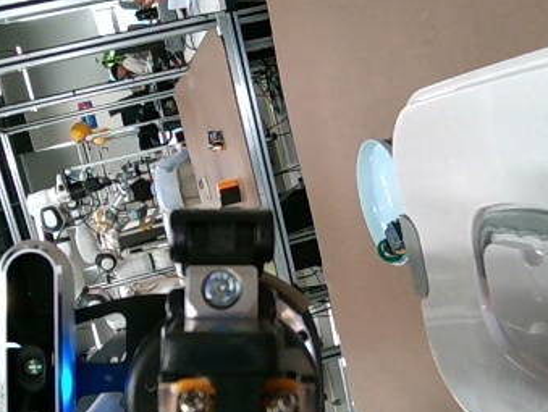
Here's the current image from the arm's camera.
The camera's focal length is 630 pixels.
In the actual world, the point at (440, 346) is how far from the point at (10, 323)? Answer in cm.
32.3
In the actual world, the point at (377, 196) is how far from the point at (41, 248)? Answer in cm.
75.4
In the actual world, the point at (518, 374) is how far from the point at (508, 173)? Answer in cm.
12.2
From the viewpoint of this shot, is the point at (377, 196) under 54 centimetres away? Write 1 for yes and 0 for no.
0
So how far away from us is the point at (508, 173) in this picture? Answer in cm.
32.6
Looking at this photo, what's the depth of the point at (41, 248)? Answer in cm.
23.3
